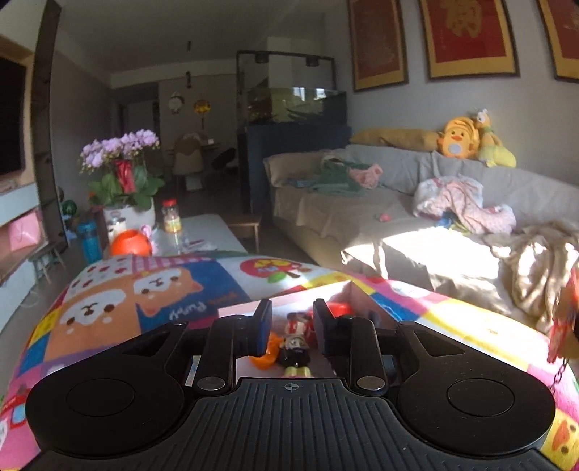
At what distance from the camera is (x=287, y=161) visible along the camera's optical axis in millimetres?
2006

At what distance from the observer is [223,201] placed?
3261 millimetres

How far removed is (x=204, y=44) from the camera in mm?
3536

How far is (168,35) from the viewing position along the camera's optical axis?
2918 millimetres

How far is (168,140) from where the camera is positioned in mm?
4747

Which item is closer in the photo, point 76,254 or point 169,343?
point 169,343

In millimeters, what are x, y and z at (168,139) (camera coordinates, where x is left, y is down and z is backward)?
(2417, -1977, -4750)

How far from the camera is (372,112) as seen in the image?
201.0cm

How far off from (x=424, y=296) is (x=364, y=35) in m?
2.351

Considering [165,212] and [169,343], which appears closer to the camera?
[169,343]

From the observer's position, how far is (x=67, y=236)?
2096mm

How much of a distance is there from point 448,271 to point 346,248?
0.456 meters

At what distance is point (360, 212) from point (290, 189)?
70.8cm

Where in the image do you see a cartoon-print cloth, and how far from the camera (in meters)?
(108,307), 0.389 meters

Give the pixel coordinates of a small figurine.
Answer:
(294, 350)

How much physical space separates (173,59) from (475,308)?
218.80 inches

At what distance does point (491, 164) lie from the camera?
0.985 m

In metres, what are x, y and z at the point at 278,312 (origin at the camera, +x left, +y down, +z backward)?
(0.016, 0.097, -0.350)

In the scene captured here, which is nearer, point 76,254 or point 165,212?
point 165,212
